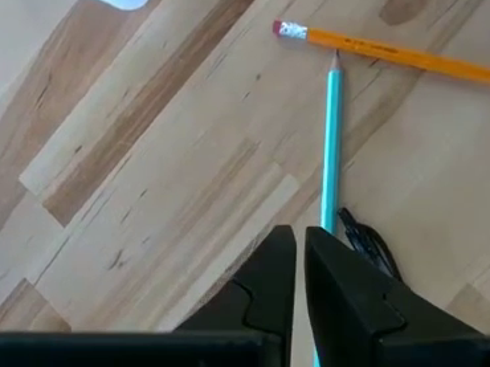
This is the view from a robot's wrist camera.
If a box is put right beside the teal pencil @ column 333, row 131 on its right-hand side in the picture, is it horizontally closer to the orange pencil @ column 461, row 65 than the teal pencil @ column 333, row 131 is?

yes

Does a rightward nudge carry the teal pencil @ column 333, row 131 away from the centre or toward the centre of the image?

away from the centre

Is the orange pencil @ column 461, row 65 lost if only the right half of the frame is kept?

no

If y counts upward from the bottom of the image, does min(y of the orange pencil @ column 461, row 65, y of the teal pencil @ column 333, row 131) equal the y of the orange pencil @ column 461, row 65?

no

